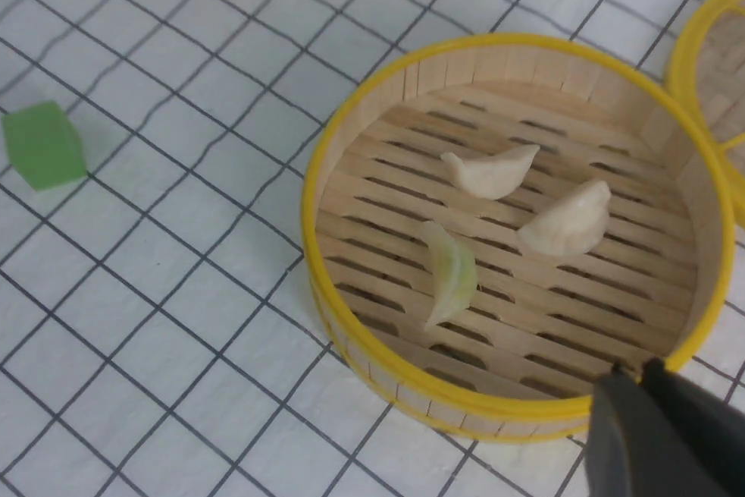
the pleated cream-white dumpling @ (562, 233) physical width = 4.7 cm
